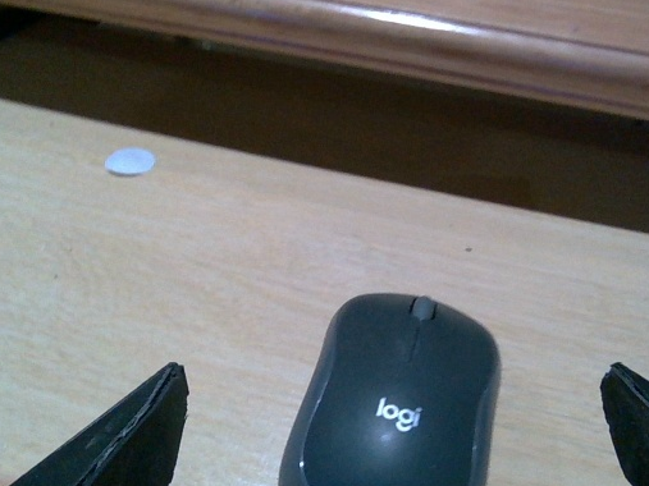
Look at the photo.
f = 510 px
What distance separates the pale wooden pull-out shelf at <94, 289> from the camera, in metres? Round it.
0.21 m
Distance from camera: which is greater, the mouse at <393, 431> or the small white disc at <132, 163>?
the small white disc
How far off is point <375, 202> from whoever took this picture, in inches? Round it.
10 in
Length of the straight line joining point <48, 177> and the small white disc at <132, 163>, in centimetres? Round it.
4 cm
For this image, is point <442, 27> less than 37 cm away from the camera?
yep
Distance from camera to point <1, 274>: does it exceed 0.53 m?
nope
